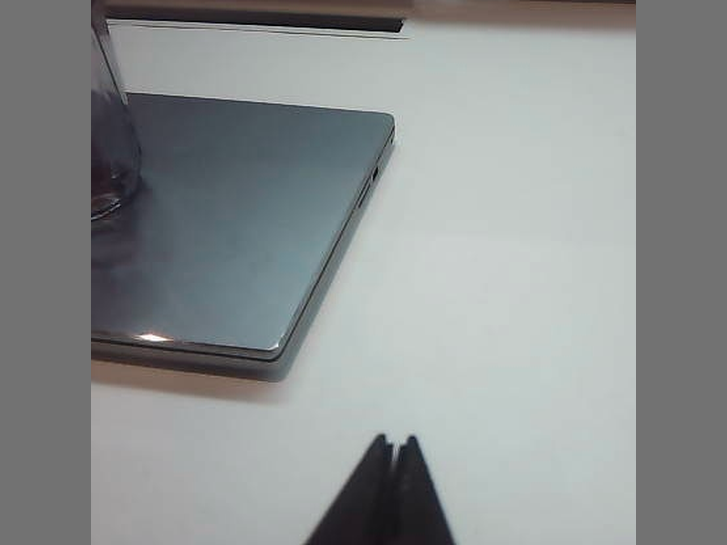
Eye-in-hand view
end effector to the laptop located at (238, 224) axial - 8.2 in.
